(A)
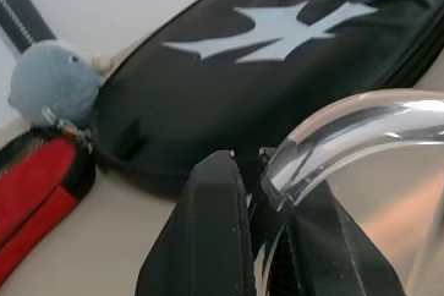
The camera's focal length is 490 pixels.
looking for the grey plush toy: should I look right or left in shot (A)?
Left.
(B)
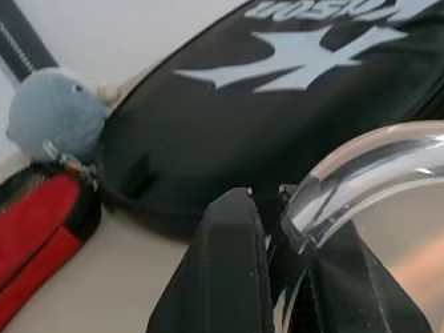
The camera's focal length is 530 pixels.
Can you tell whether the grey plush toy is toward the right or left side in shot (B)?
Left.
